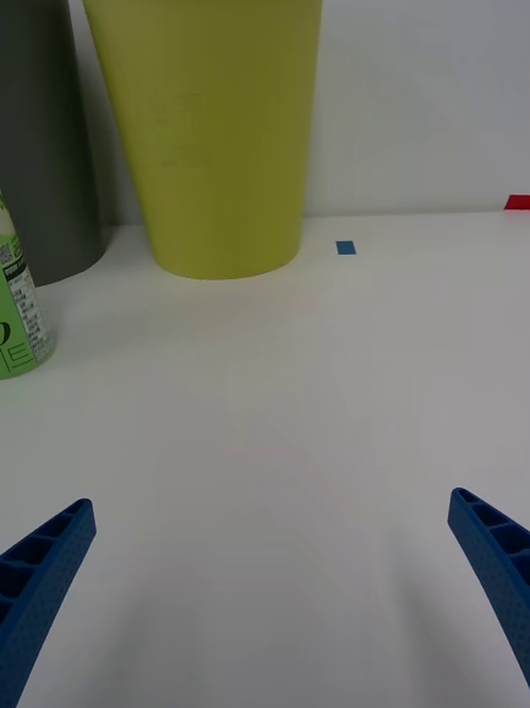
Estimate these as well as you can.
[request] How far back from the lens is pixel (329, 312)? A rough figure will do.
[reply] 40 cm
[request] How far back from the lens is pixel (140, 436)? A rough figure will do.
[reply] 29 cm
[request] How far back from the lens is pixel (269, 464)? A rough figure will do.
[reply] 27 cm
[request] How far back from the lens is pixel (55, 284)? A rough figure will do.
[reply] 47 cm
